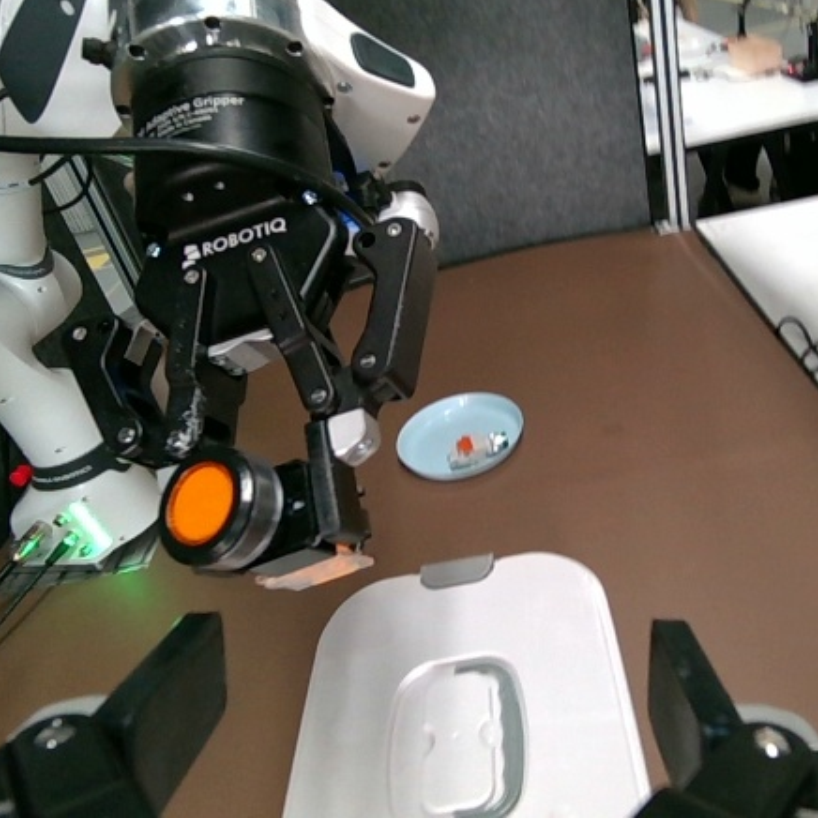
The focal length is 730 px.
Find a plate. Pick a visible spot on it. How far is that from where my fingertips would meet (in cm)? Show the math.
Where the fingertips would meet: at (444, 635), depth ≈ 16.4 cm
Plate: at (432, 434), depth ≈ 105.4 cm
Forward = object depth - fingertip depth = 105.4 - 16.4 = 89.0 cm
Right of the fingertips ≈ -7.7 cm
Down from the fingertips ≈ 3.2 cm
Straight-line distance = √(forward² + right² + down²) = √(89.0² + (-7.7)² + 3.2²) = 89.4 cm
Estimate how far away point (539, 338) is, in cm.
125.8
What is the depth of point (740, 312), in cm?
120.0
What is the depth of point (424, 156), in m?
1.526
